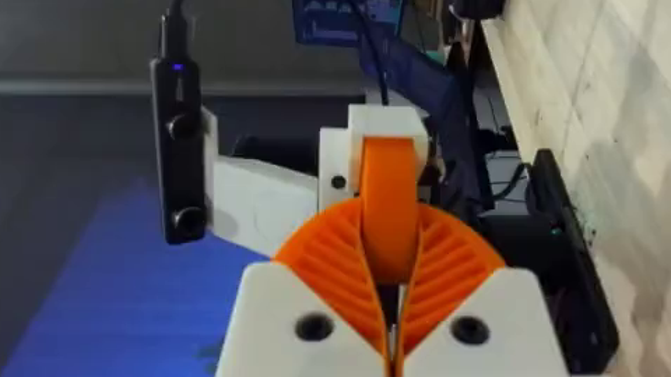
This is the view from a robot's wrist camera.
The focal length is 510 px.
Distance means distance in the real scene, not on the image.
Report the point-to-point distance between the spot at pixel (71, 253) and the spot at pixel (44, 84). Round it. -> approximately 1.6 metres
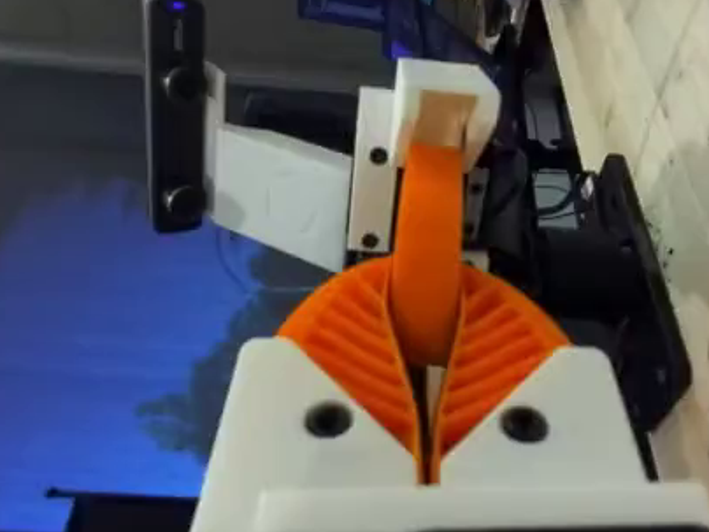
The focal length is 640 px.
Report the point-to-point distance between the spot at pixel (128, 176) and the spot at pixel (23, 107). Round it. -> approximately 0.8 metres
